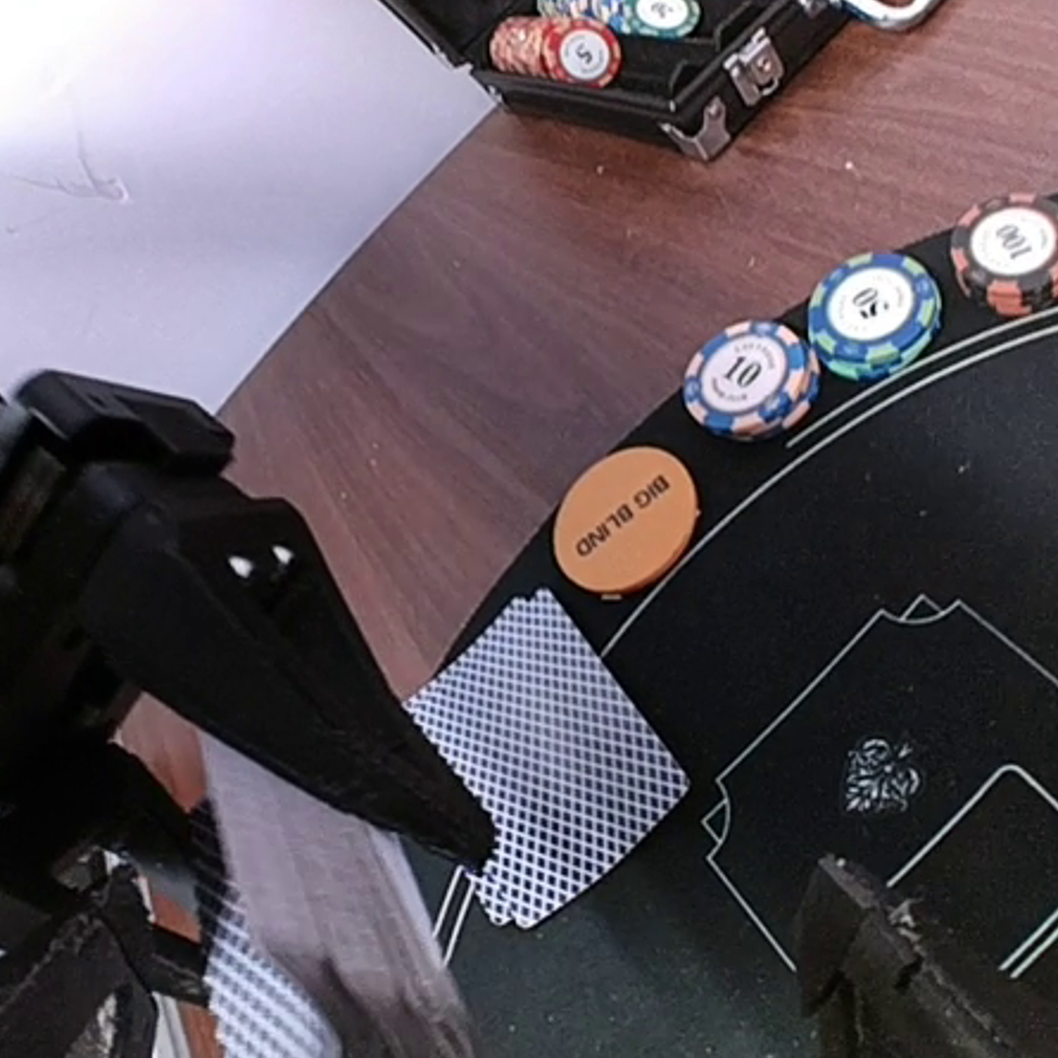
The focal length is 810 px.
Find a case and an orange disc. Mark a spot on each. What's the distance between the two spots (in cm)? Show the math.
Case: pixel (685, 96), depth ~ 28.7 cm
Orange disc: pixel (624, 531), depth ~ 23.9 cm
Gap in the image plane ~ 17.4 cm
Depth gap = 28.7 - 23.9 = 4.8 cm
Distance = sqrt(gap in the image plane**2 + depth gap**2) = sqrt(17.4**2 + 4.8**2) = 18.0 cm
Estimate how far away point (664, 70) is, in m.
0.350
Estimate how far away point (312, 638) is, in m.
0.144
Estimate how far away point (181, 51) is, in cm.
42.7
